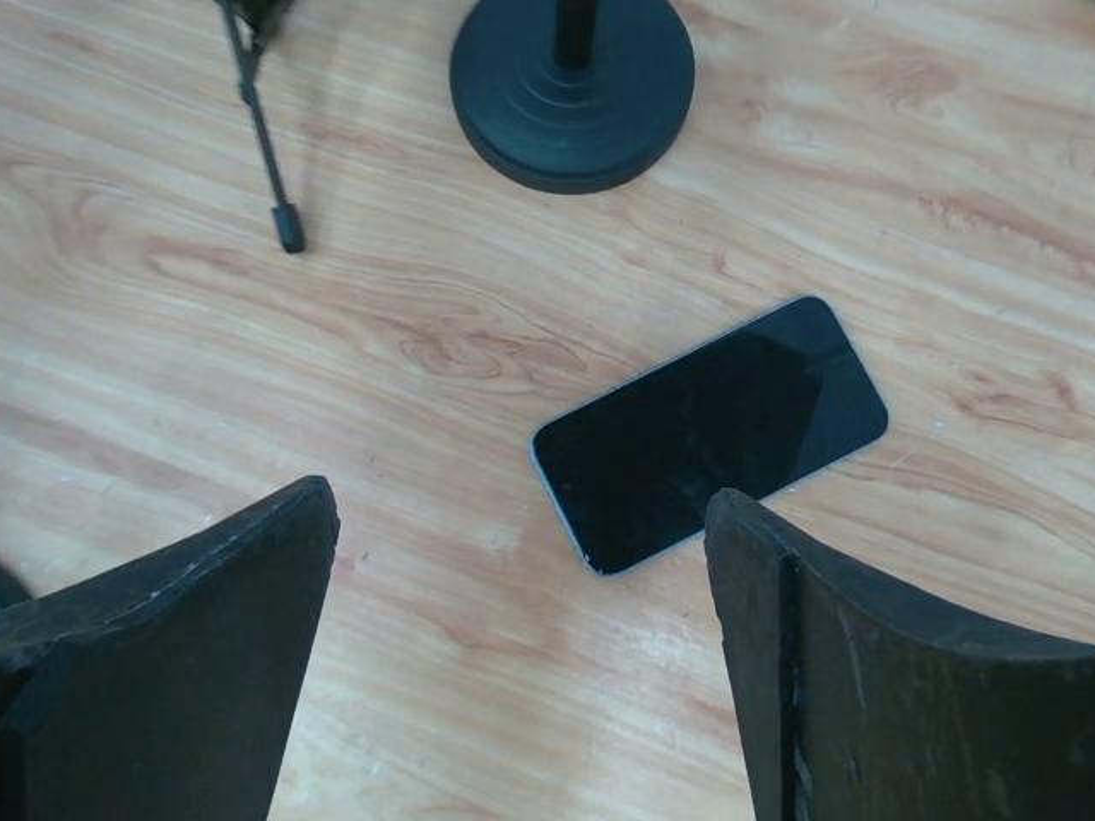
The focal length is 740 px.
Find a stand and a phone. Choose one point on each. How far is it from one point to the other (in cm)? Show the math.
Stand: pixel (572, 69), depth: about 32.2 cm
Phone: pixel (763, 406), depth: about 31.4 cm
Difference in the image plane: about 16.9 cm
Depth difference = 32.2 - 31.4 = 0.8 cm
Total distance = sqrt(difference in the image plane^2 + depth difference^2) = sqrt(16.9^2 + 0.8^2) = 16.9 cm
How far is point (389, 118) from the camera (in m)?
0.344
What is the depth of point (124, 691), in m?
0.075
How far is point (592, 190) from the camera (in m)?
0.334
